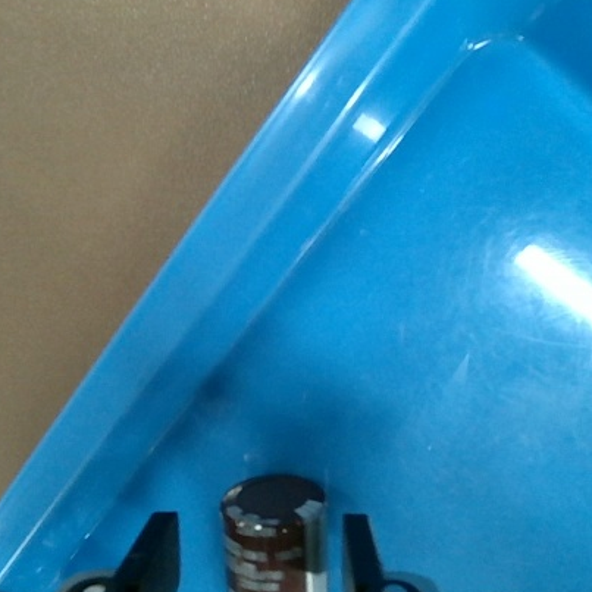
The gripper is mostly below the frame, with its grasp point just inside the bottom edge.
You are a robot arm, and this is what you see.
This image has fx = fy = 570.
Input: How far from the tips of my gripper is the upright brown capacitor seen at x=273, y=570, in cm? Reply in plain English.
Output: Distance from the claw tips to the upright brown capacitor seen at x=273, y=570 is estimated at 2.0 cm.
